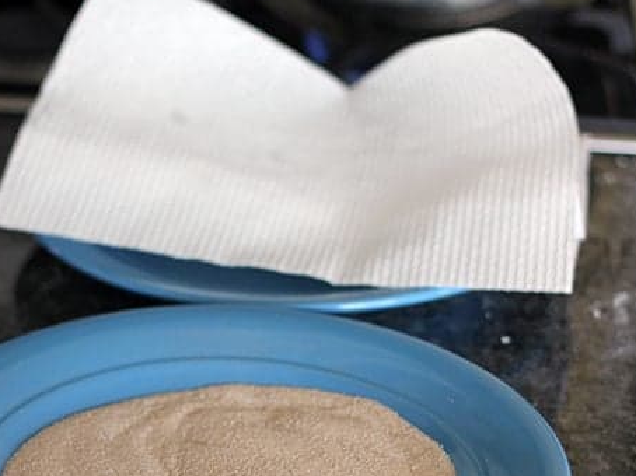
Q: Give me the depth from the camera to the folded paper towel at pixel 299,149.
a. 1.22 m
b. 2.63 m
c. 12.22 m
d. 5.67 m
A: a
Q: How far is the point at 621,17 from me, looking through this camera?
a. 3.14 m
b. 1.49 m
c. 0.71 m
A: b
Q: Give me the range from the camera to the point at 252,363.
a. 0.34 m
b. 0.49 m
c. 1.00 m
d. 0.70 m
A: c
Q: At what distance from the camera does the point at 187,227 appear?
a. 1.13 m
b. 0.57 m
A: a
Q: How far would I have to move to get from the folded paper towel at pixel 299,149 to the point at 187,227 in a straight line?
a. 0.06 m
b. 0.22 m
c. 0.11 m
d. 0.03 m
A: c
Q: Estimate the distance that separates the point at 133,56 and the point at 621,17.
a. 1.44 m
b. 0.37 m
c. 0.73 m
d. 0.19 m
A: b
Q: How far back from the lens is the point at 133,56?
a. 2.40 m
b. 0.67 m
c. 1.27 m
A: c
